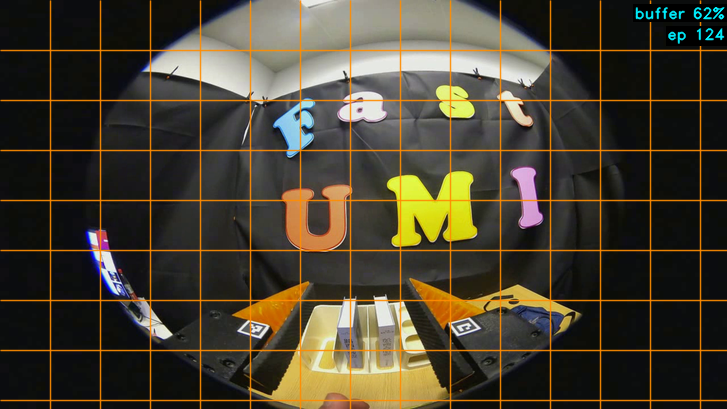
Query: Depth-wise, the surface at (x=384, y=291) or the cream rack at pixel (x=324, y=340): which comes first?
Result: cream rack at pixel (x=324, y=340)
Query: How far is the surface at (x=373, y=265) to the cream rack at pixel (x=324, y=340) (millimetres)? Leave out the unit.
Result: 351
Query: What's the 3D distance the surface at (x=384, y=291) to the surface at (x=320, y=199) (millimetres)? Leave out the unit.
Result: 463
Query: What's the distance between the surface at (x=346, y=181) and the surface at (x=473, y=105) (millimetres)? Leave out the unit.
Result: 699
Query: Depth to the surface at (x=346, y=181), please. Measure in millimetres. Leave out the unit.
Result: 675
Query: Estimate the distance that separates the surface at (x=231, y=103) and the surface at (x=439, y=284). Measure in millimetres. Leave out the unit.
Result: 1391
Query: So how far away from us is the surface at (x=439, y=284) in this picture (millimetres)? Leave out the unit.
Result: 564
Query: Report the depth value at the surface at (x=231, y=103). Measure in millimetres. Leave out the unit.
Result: 619
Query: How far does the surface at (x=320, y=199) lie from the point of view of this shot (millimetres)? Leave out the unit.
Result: 682
